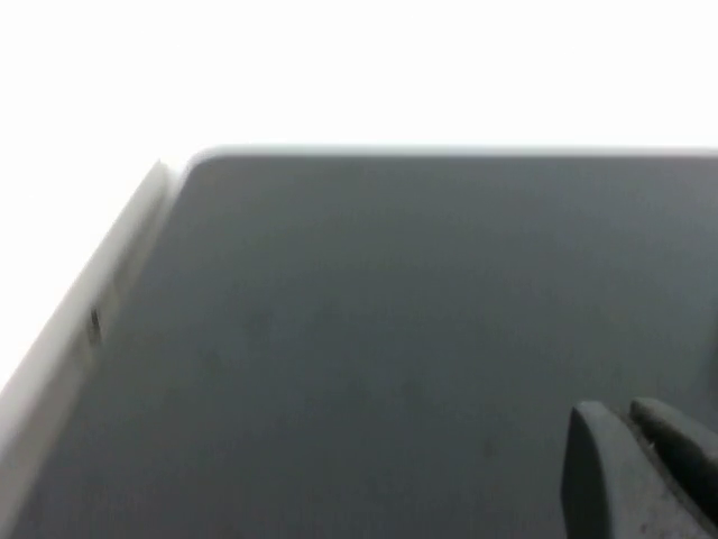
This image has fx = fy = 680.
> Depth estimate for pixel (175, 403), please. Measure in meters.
0.343 m
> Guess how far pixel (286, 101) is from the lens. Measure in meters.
0.591 m
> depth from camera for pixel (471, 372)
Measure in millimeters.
357 mm
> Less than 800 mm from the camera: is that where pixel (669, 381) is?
yep
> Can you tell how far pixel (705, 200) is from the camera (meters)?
0.484 m
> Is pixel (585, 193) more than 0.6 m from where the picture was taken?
nope
